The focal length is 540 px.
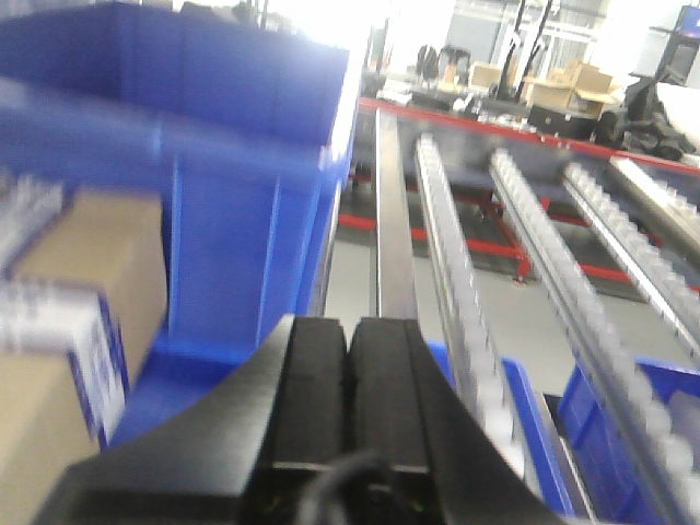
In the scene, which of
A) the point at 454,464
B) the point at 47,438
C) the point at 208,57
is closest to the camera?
the point at 454,464

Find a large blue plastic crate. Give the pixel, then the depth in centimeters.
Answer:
(241, 164), 31.8 centimeters

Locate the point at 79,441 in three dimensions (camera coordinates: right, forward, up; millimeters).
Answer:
(-129, 277, -102)

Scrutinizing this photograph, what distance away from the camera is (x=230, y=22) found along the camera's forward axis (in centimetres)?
72.3

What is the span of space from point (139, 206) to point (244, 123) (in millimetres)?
451

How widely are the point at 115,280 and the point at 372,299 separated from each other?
27.4 centimetres

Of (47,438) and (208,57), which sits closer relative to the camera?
(47,438)

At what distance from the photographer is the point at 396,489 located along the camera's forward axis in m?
0.07

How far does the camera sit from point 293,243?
34.6cm

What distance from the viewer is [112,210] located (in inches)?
12.98

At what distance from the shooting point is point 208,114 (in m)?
0.76

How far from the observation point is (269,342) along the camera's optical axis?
0.11m

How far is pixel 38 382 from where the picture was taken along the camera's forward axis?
24.4 centimetres

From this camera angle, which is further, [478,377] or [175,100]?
[175,100]

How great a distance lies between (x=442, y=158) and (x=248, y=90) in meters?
0.40

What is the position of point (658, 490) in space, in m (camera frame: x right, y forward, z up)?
(0.241, 0.412, -0.189)

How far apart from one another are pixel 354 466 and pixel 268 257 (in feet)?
0.93

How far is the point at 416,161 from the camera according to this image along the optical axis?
3.003ft
